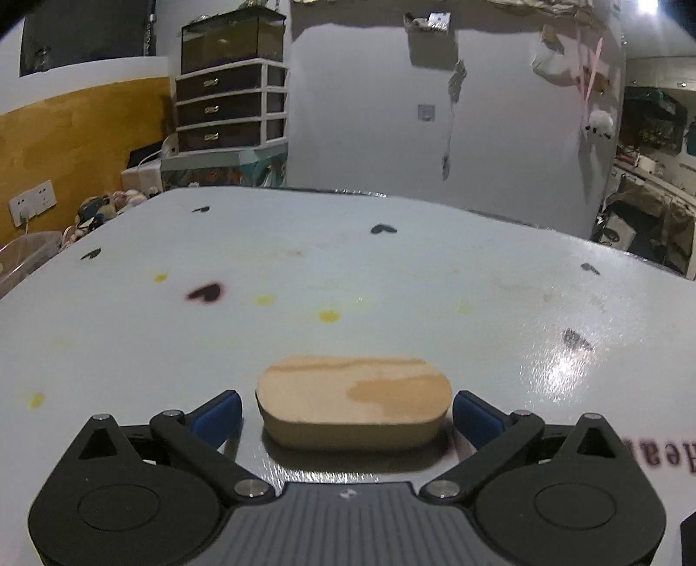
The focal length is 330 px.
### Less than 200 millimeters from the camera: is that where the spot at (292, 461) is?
yes

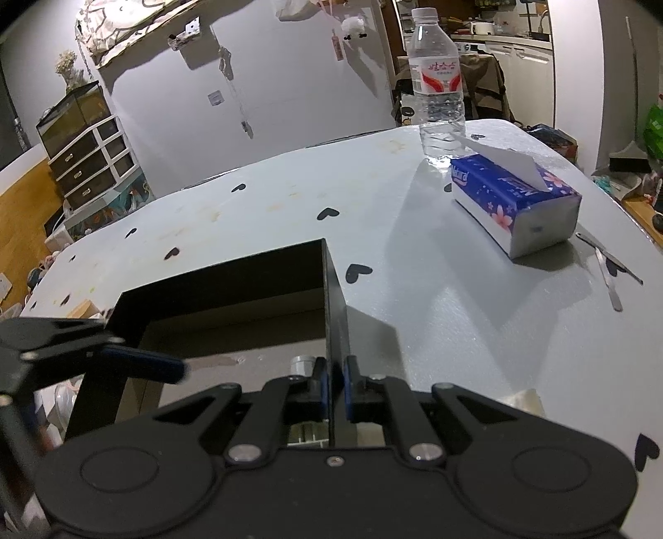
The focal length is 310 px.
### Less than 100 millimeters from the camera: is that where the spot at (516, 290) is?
no

